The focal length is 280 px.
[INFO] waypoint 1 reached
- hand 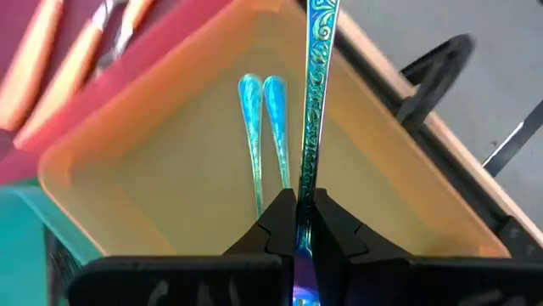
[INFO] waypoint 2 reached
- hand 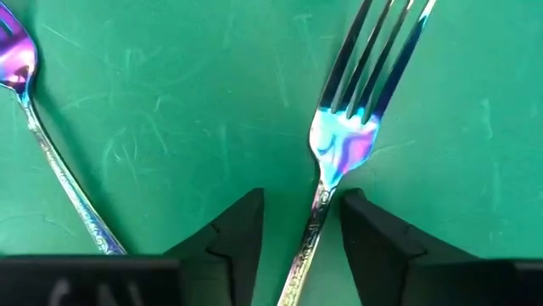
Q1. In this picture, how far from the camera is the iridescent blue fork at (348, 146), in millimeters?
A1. 96

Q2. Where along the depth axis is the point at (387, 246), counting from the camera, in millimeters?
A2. 66

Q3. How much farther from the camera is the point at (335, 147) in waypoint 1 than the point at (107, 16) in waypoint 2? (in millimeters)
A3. 139

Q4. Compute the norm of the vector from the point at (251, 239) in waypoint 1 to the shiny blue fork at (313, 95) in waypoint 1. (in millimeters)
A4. 44

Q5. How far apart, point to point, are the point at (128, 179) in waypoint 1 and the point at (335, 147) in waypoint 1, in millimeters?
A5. 171

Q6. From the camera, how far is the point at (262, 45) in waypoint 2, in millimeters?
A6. 96

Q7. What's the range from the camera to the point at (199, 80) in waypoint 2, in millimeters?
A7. 97

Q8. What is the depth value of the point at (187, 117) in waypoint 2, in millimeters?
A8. 98

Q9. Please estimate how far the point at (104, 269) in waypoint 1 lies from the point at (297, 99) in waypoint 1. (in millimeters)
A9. 207

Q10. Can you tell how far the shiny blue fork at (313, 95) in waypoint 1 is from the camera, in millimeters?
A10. 80

